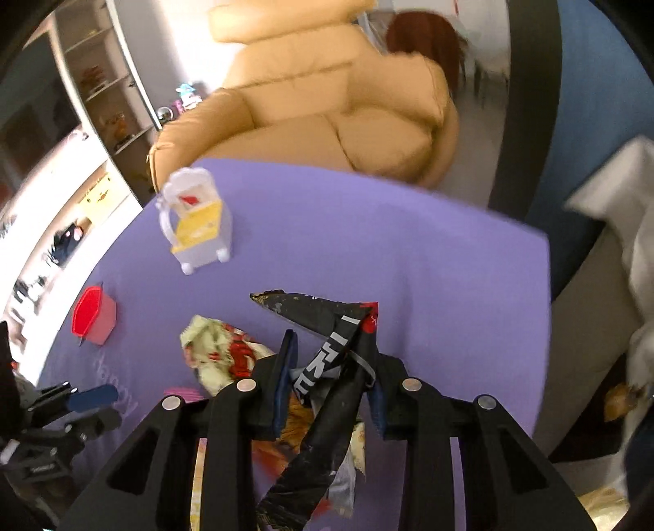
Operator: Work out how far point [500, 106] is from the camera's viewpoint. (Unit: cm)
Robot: Roughly 176.7 cm
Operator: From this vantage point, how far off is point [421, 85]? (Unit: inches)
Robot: Roughly 13.8 in
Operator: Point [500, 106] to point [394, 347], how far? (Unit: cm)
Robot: Roughly 304.6 cm
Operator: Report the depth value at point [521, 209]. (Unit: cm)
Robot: Roughly 39.5 cm
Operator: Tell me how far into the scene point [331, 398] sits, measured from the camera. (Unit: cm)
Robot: Roughly 7.9 cm
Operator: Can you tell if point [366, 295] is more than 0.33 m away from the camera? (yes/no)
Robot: No
